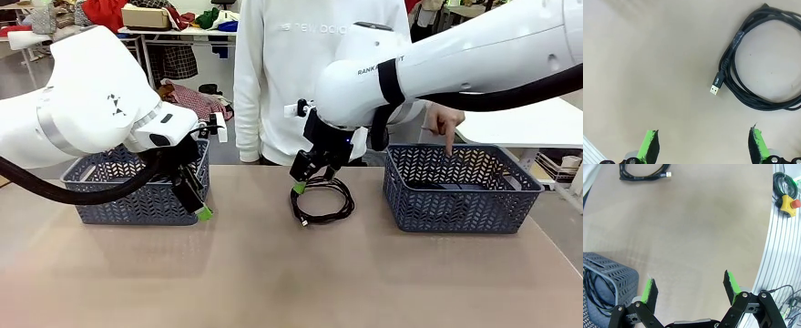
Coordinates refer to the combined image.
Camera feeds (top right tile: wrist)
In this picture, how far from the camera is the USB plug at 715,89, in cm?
roughly 25.6cm
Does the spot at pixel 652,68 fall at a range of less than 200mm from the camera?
no
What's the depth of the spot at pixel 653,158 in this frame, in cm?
roughly 11.3cm
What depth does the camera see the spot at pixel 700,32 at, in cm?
roughly 26.6cm
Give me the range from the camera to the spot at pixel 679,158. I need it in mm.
roughly 311mm
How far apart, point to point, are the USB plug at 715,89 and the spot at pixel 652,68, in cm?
roughly 11.5cm
